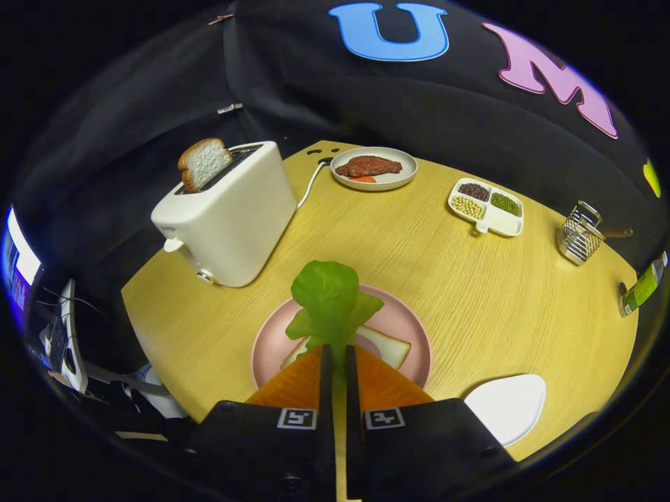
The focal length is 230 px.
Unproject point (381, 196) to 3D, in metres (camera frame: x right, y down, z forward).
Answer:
(0.092, -0.127, 0.442)

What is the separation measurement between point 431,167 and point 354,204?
0.256 m

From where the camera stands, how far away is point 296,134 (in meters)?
0.797

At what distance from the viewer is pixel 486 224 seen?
1.083 feet

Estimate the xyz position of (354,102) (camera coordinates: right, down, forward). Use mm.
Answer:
(54, -512, 546)

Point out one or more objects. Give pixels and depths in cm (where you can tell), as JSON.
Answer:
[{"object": "green bottle", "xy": [643, 286]}, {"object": "leafy greens", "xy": [331, 298]}, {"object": "round wooden table", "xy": [482, 293], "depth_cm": 26.8}, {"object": "pink plate", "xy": [410, 325], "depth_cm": 23.9}, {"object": "white toaster", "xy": [229, 217], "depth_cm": 25.8}, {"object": "white tray", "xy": [509, 404]}]

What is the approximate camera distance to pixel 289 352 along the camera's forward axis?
231 millimetres

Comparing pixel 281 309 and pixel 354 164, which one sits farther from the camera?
pixel 354 164

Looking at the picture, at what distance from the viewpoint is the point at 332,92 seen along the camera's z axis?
549mm

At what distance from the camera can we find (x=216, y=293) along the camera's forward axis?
327 mm

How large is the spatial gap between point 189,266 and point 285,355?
287 millimetres

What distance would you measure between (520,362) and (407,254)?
254mm

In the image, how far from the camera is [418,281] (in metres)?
0.303

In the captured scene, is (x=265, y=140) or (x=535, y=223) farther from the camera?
(x=265, y=140)

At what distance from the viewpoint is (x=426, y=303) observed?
10.92 inches

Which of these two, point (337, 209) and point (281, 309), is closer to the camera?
point (281, 309)

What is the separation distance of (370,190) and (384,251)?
0.184 meters

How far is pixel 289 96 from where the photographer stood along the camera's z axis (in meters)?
0.645
